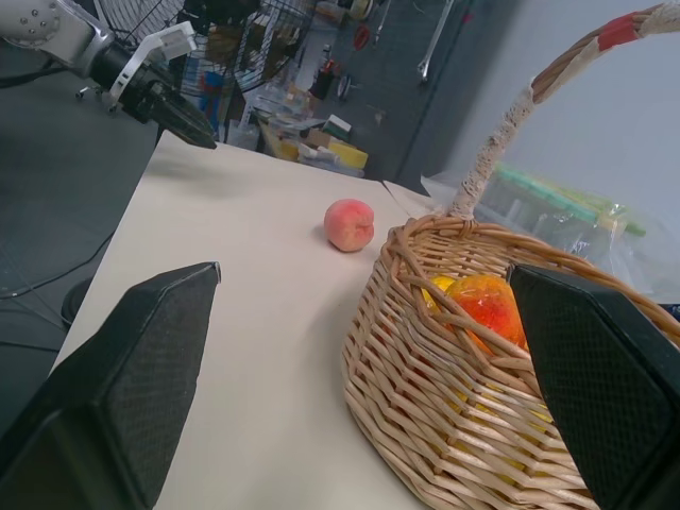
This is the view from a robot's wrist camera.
**Question:** Planning a pinch grasp on the peach near (347,220): how wide is it in millimeters? No need to be exact. Tell me briefly.
**Answer:** The peach near (347,220) measures 51mm across.

